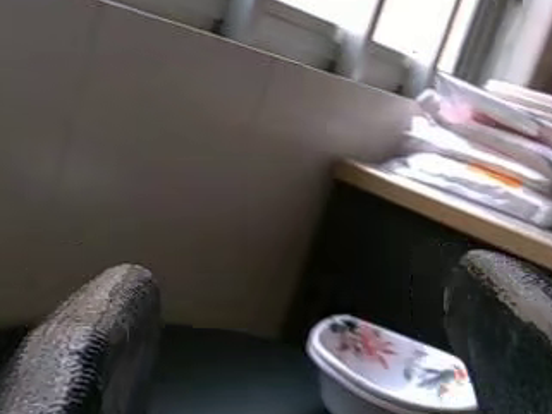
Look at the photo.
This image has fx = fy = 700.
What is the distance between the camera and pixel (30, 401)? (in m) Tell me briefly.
The camera sees pixel (30, 401) at a depth of 0.062 meters.

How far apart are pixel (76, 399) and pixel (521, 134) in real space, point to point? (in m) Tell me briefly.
A straight line from pixel (76, 399) to pixel (521, 134) would be 0.792 meters long.

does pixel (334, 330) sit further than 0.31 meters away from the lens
Yep.

